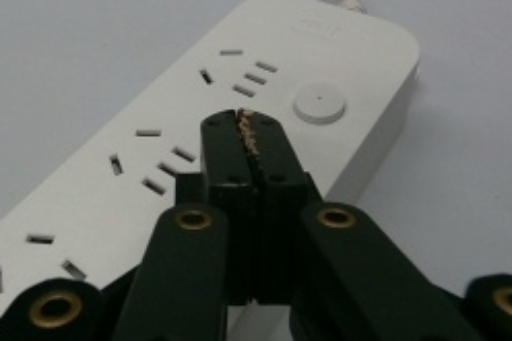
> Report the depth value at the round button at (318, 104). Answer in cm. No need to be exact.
13 centimetres from the camera.
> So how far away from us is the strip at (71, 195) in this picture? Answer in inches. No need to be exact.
Approximately 5 inches.
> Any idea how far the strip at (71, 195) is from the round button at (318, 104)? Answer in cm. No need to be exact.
Approximately 7 centimetres.
